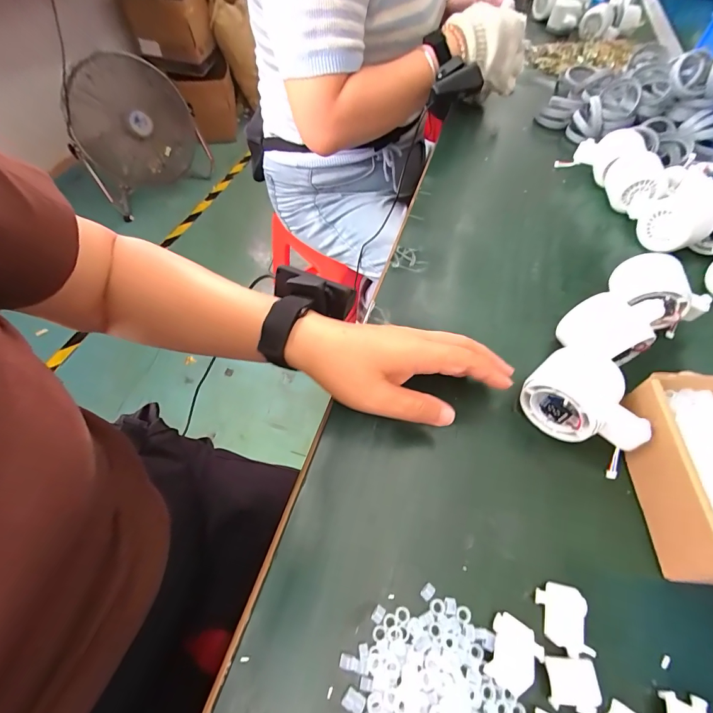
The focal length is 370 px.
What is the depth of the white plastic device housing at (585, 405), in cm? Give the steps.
Opposite edges: (541, 364), (636, 448)
True size ≈ 9.9 cm
Apparent size = sqrt((636 - 541)^2 + (448 - 364)^2) = 127 px
Depth = focal length * true size / apparent size = 370 * 9.9 / 127 = 28.8 cm
